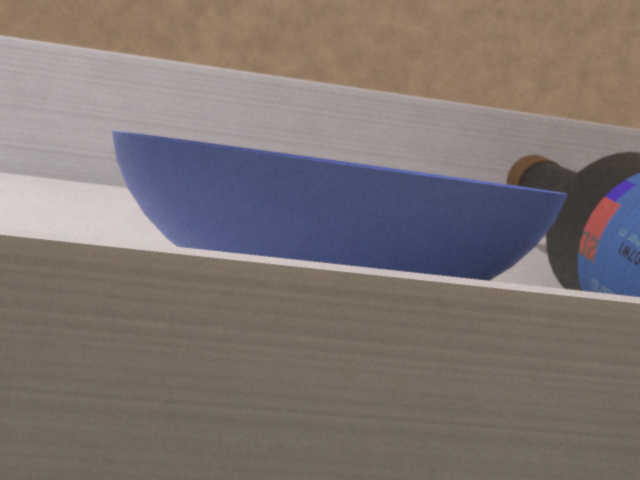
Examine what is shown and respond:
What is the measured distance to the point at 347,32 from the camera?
3584 millimetres

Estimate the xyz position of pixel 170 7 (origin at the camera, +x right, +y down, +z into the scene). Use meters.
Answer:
(-0.483, -0.751, 3.626)

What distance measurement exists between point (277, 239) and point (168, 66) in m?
0.342

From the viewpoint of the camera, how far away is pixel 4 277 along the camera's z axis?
0.222 meters

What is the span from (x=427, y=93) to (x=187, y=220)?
3.355 m

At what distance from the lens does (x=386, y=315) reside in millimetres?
240

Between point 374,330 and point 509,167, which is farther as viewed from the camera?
point 509,167

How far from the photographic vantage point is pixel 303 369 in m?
0.239

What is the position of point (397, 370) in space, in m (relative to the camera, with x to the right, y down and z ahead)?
(0.017, 0.028, 0.244)

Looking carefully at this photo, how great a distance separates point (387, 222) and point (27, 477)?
105mm

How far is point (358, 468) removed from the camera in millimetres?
248

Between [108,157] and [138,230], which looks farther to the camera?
[108,157]

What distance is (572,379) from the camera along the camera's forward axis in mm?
252

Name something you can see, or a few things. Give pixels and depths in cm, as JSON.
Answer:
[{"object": "bowl", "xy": [331, 208], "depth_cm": 27.6}]

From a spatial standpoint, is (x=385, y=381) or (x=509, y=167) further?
(x=509, y=167)

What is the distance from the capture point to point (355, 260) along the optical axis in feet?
0.942

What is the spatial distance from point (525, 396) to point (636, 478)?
0.037m

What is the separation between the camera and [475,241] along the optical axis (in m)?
0.291
